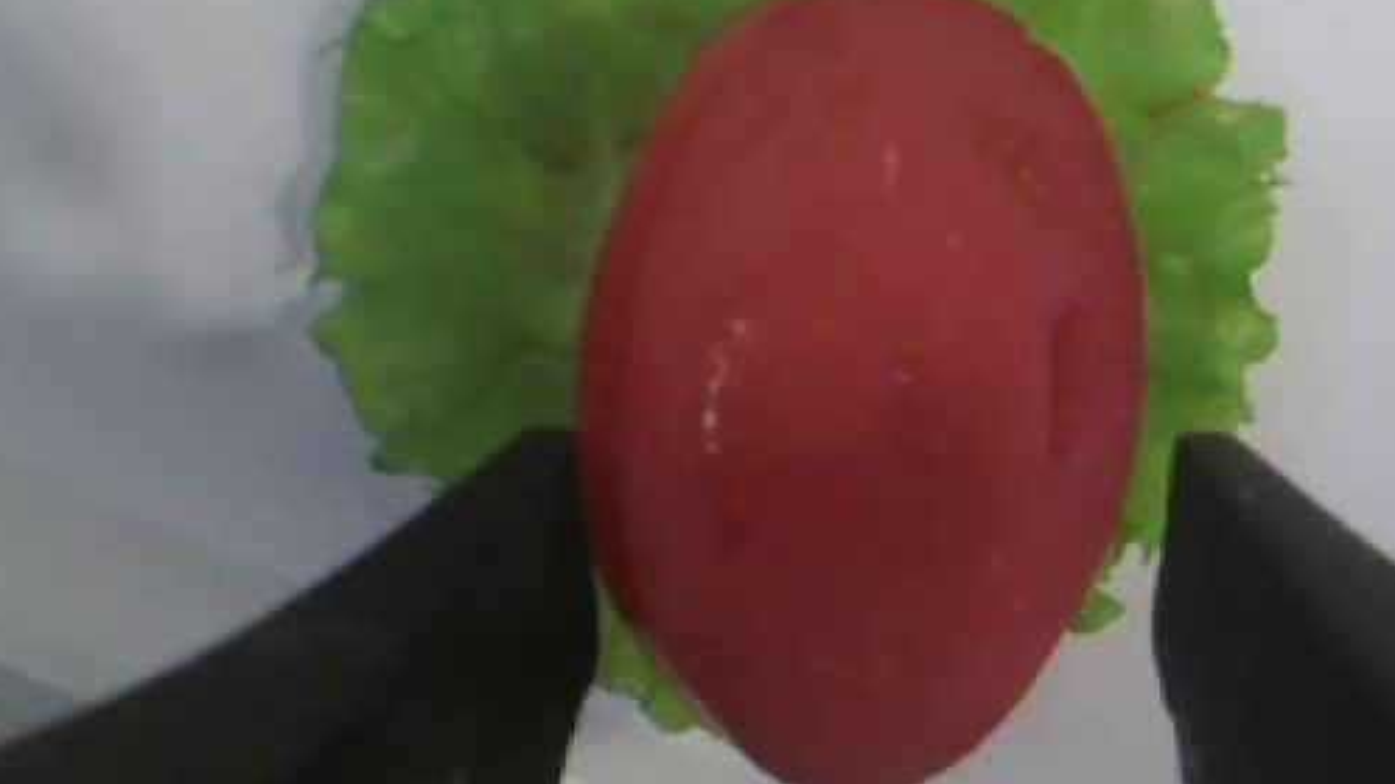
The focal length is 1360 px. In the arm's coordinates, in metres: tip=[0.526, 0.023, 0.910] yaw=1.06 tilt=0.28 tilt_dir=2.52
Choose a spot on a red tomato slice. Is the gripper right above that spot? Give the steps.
Red tomato slice: at (866, 382)
Where the gripper would land: (882, 534)
Gap right in the picture ≈ -0.002 m
Gap up in the picture ≈ 0.014 m
Picture right, in the arm's axes = (cos(yaw), sin(yaw)) = (cos(1.06), sin(1.06)) = (0.489, 0.872)
Picture up, in the arm's axes = (-sin(yaw), cos(yaw)) = (-0.872, 0.489)
Move = gap right × picture right + gap up × picture up = -0.002 × (0.489, 0.872) + 0.014 × (-0.872, 0.489) = (-0.013, 0.005) m
Target = tip + move = (0.526, 0.023) + (-0.013, 0.005) = (0.513, 0.028) m
Length of the move = √((-0.013)² + 0.005²) = 0.014 m
Lined up (within 0.02 m)? 0.014 < 0.02, so yes
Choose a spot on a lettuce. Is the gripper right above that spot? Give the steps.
Lettuce: at (544, 99)
Where the gripper would land: (882, 534)
Gap right in the picture ≈ -0.040 m
Gap up in the picture ≈ 0.038 m
Picture right, in the arm's axes = (cos(yaw), sin(yaw)) = (cos(1.06), sin(1.06)) = (0.489, 0.872)
Picture up, in the arm's axes = (-sin(yaw), cos(yaw)) = (-0.872, 0.489)
Move = gap right × picture right + gap up × picture up = -0.040 × (0.489, 0.872) + 0.038 × (-0.872, 0.489) = (-0.053, -0.016) m
Target = tip + move = (0.526, 0.023) + (-0.053, -0.016) = (0.473, 0.007) m
Length of the move = √((-0.053)² + (-0.016)²) = 0.055 m
Lined up (within 0.02 m)? 0.055 ≥ 0.02, so no
